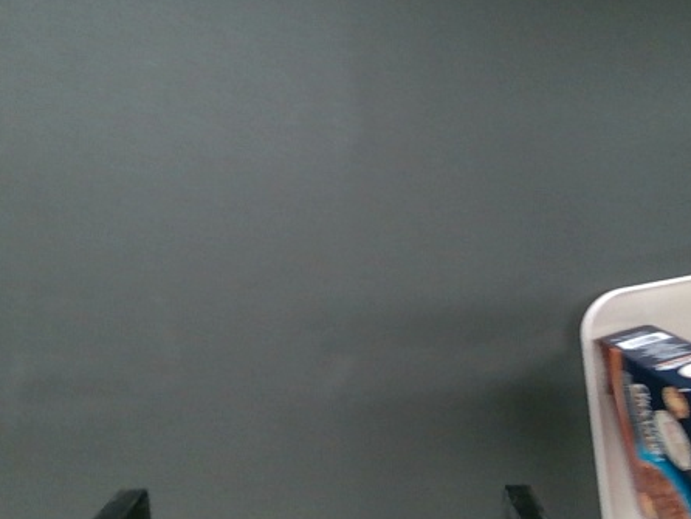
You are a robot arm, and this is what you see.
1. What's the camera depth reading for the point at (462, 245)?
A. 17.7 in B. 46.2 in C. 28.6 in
A.
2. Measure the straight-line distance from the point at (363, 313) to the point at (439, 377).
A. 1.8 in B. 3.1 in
B.
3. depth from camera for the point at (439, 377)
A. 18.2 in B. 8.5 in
A.
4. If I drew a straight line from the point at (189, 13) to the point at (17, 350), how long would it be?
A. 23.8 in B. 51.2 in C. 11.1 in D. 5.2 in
C.
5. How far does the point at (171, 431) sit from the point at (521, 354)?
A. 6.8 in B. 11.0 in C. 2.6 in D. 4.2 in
B.
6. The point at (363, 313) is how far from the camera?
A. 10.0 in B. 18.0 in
B.
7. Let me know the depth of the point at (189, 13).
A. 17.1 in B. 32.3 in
A.
